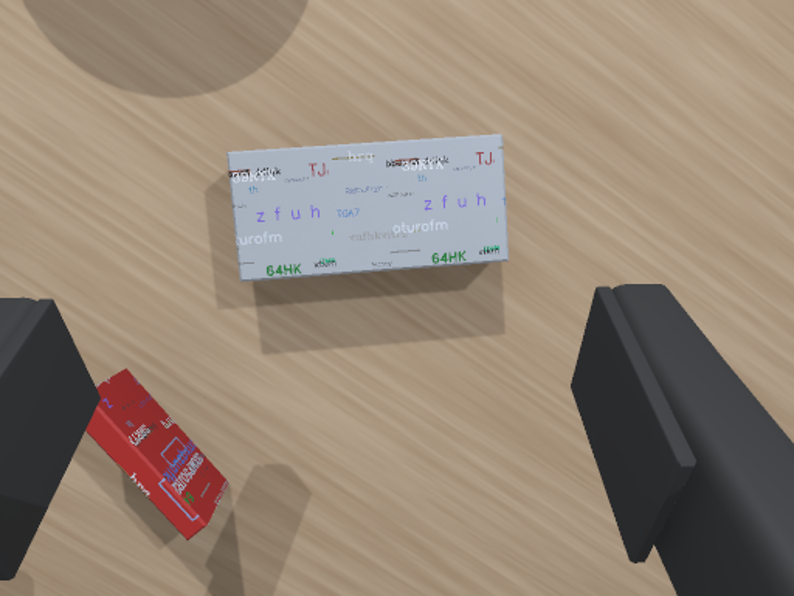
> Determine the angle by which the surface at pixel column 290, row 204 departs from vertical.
90 deg
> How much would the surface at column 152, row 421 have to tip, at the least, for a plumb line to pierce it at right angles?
90 deg
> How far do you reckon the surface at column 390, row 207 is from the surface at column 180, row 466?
12 cm
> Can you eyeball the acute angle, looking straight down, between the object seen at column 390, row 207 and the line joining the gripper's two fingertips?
3 deg
